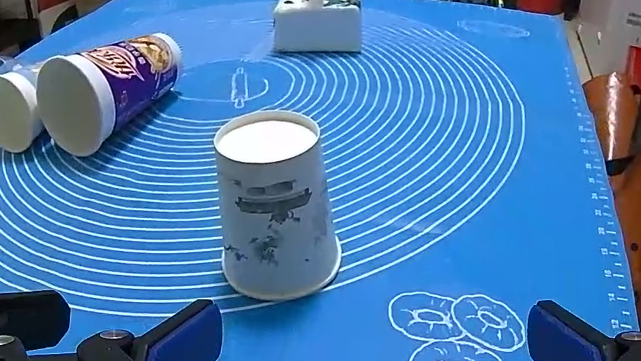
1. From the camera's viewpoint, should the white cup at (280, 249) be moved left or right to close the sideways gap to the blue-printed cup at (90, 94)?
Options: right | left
left
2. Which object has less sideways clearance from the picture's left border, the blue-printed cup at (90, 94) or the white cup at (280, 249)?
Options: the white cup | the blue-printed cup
the blue-printed cup
